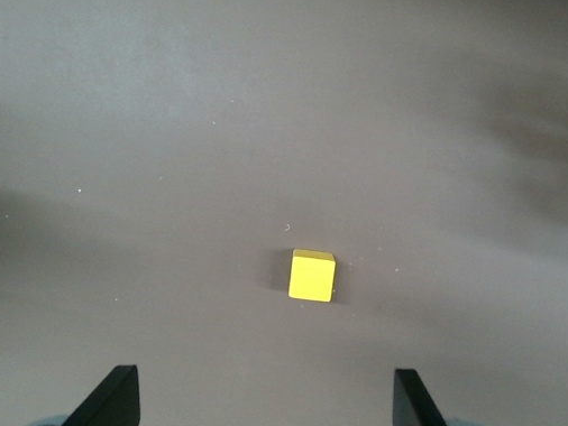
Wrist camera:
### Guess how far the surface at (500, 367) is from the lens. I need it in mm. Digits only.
550

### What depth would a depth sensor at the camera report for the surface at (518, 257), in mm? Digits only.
534

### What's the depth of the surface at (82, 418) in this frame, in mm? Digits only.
118

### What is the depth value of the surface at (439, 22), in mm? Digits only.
510

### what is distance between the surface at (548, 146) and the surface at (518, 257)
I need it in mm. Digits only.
141

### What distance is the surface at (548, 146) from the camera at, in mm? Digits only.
517

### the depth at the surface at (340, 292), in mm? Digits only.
553

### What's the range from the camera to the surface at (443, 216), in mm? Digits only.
534

